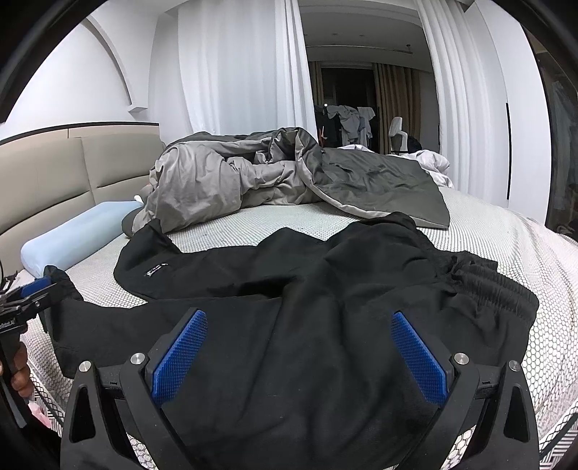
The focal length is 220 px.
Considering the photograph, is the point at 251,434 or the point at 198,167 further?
the point at 198,167

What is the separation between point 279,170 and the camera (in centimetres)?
92.2

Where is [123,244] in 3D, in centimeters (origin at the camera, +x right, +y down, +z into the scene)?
(-65.0, -1.9, 64.7)

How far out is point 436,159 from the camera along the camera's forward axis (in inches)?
48.28

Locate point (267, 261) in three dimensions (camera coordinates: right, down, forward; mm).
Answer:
(-58, 24, 429)

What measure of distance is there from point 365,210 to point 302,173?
0.32 m

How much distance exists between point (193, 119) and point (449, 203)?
246.4 cm

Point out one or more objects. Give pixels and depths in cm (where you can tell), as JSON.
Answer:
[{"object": "pants", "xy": [325, 289], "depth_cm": 29.9}, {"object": "bed", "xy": [506, 253]}, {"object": "rumpled grey duvet", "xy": [253, 181], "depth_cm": 88.8}]

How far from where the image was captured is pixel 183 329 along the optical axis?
91 millimetres

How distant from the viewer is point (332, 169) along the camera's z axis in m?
0.90

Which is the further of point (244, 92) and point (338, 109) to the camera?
point (338, 109)

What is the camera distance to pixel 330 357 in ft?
0.67

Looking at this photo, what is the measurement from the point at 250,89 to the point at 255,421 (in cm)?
258.0

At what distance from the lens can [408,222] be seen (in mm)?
412

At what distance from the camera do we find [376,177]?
90.0 cm

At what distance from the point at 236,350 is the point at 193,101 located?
8.663ft

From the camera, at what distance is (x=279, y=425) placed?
0.453 ft

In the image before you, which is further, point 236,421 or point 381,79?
point 381,79
